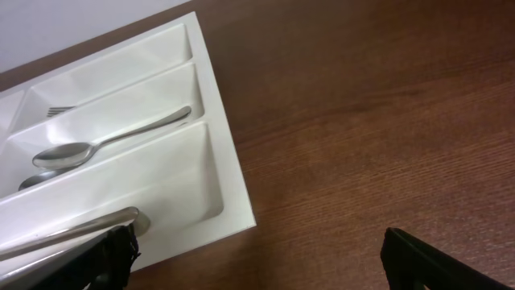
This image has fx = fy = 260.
gripper pushed 90 mm where it points... still short of the spoon near (68,155)?
a. Yes
b. No
-> a.
Estimate the left/right move needed to align the gripper with the spoon near (68,155).
a. left by 223 mm
b. right by 223 mm
-> a.
